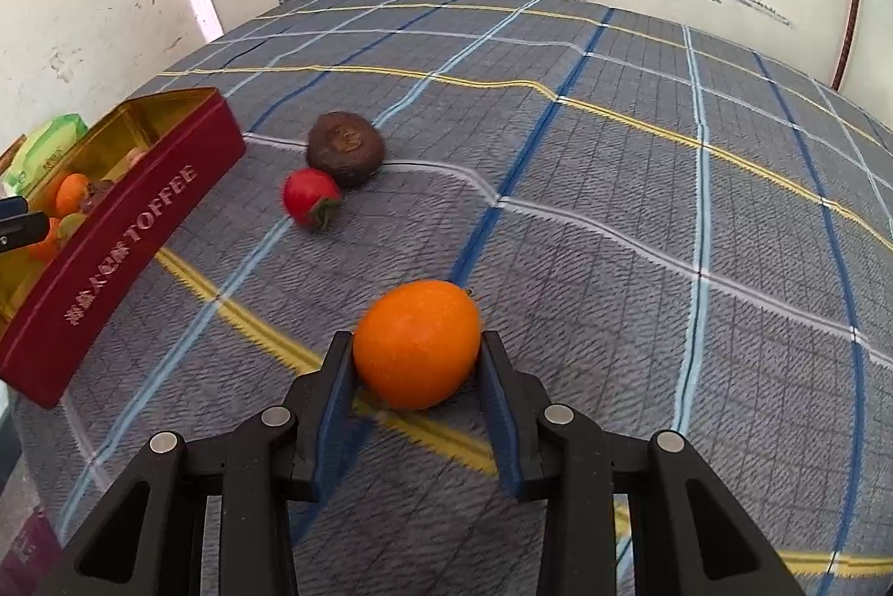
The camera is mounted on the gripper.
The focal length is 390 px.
Query: For a two-finger grasp, how wide is the orange?
A) 2.3 cm
B) 4.0 cm
C) 6.8 cm
Result: B) 4.0 cm
Query: Of the two, the tablecloth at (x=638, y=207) and the orange, which one is farther back?
A) the tablecloth
B) the orange
Result: A) the tablecloth
